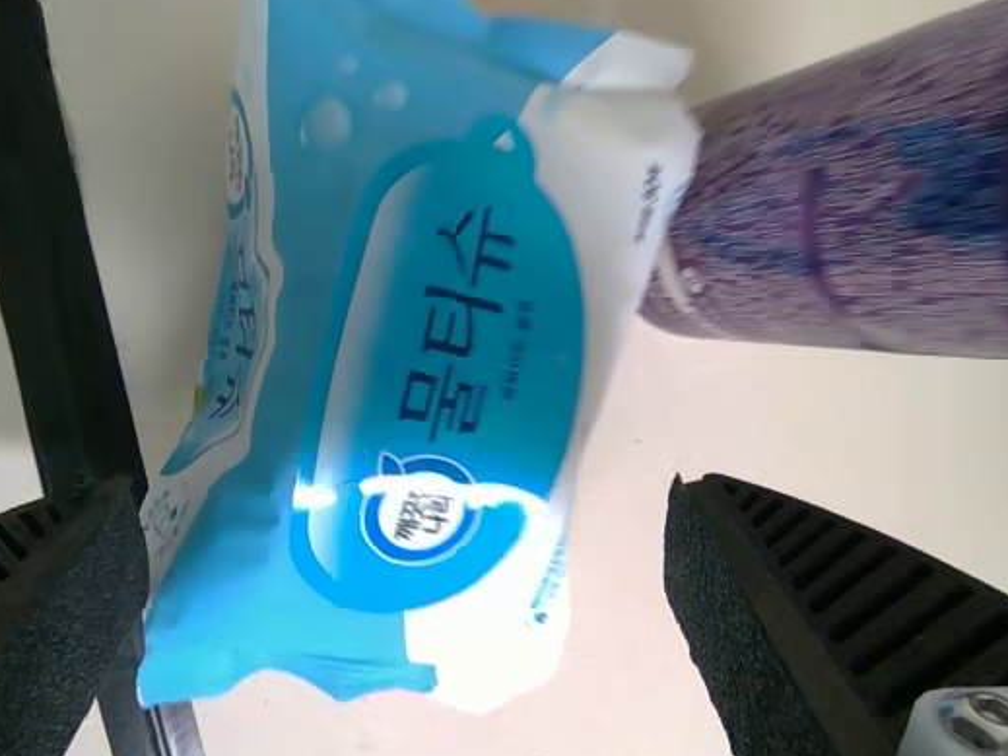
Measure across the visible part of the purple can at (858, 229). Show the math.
True size ≈ 5.2 cm
Edges: (858, 49), (858, 348)
Size in the image = 348 − 49 = 299 px
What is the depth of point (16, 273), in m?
0.146
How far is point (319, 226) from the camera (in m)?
0.112
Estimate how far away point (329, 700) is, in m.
0.185
